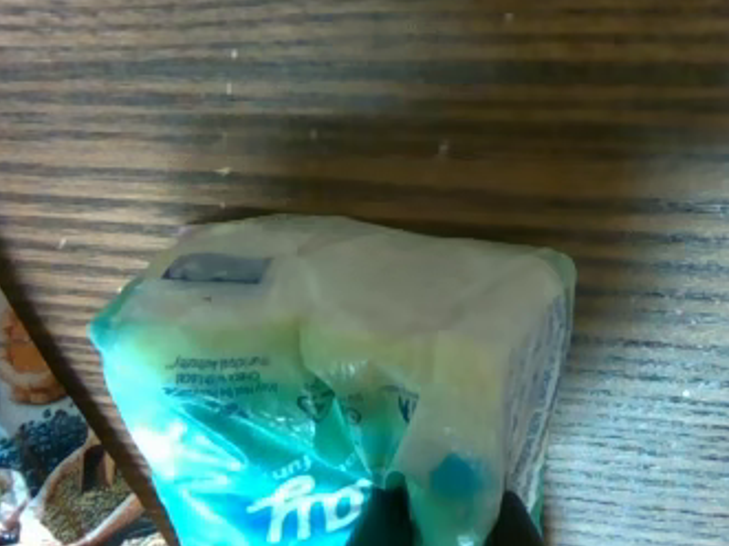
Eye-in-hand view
Question: Any idea how far pixel [232, 245] is from pixel [657, 362] (m)?
Answer: A straight line from pixel [232, 245] to pixel [657, 362] would be 0.056 m long.

Question: How far from the camera would you say pixel [194, 448] is (m)?
Answer: From the viewpoint of this photo, pixel [194, 448] is 0.086 m away.

Question: Give the depth of pixel [657, 362] relative to the camera. (in m)
Answer: The range from the camera to pixel [657, 362] is 0.089 m.

Question: Work out how far pixel [725, 71] is from the camera's viewpoint. (in m)
Answer: From where the picture was taken, pixel [725, 71] is about 0.068 m away.

